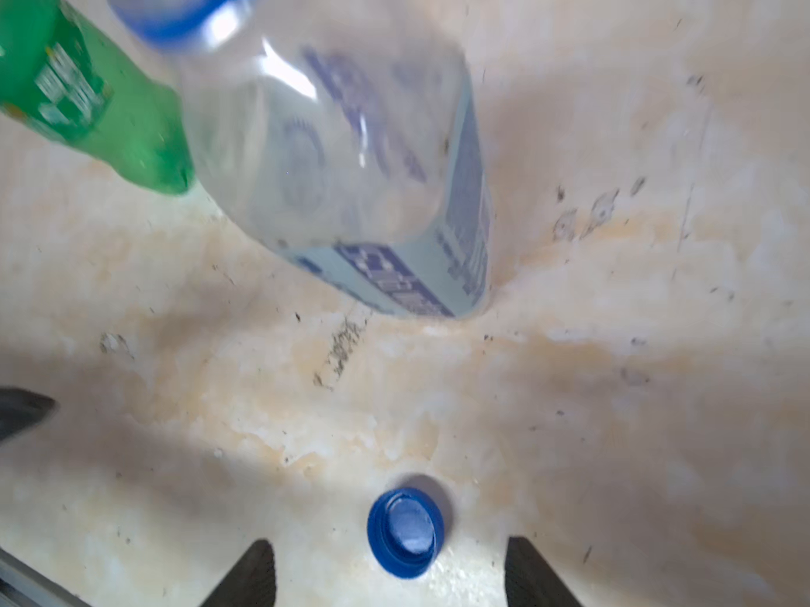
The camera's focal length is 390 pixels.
How much space is there between your fingertips and the blue cap located at (404, 519), in millimetres?
That's about 84 mm.
How much space is there between your fingertips and the green bottle located at (22, 54), in millimetres?
I estimate 254 mm.
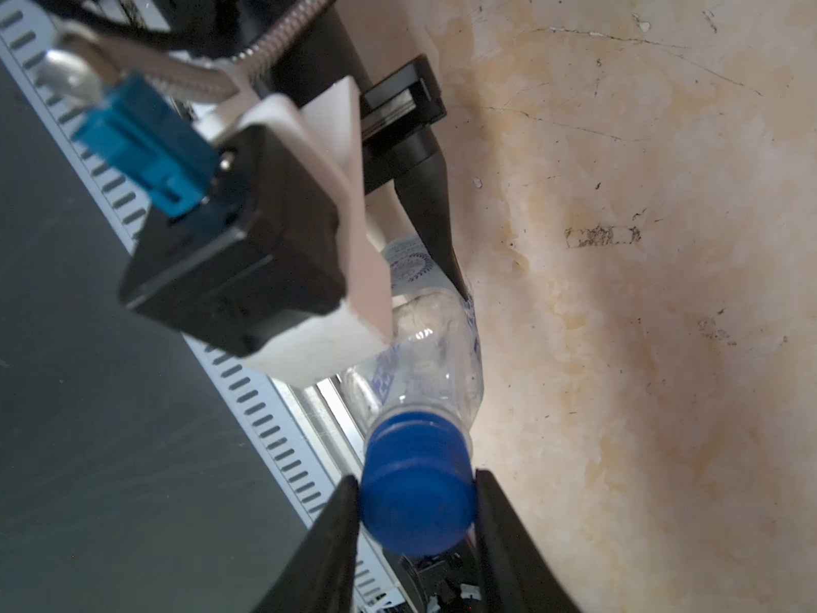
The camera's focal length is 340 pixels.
How much space is there between your fingertips and the blue cap located at (415, 488), in millimetres?
That's about 14 mm.
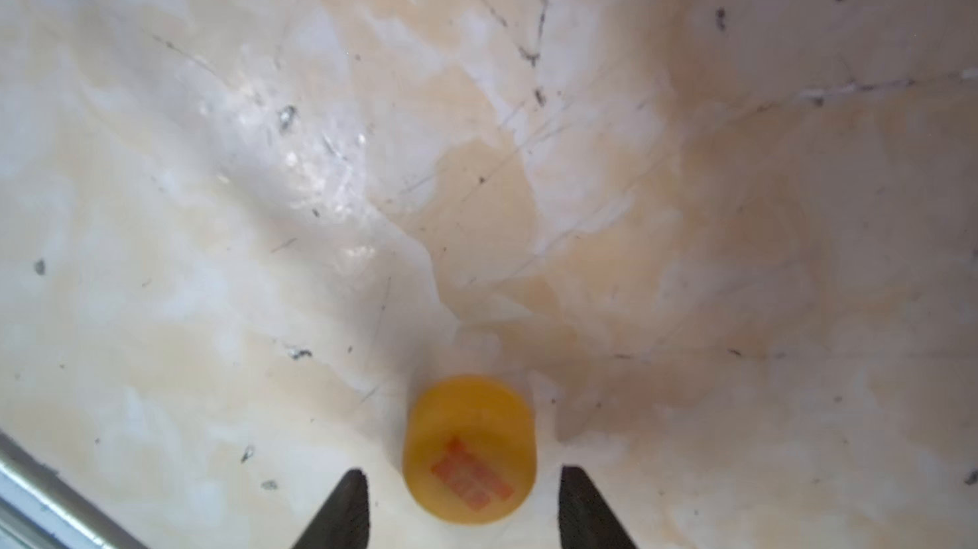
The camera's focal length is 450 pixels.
How much space is there between your fingertips and the yellow cap located at (497, 477), in millimetres?
That's about 12 mm.
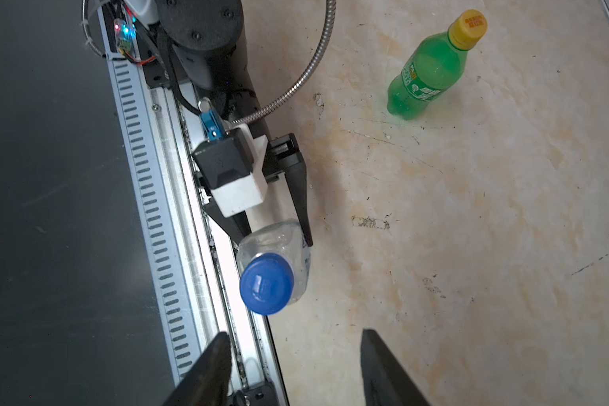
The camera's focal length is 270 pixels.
How much space is there between your fingertips and the blue cap located at (266, 282), in millimetres?
That's about 63 mm.
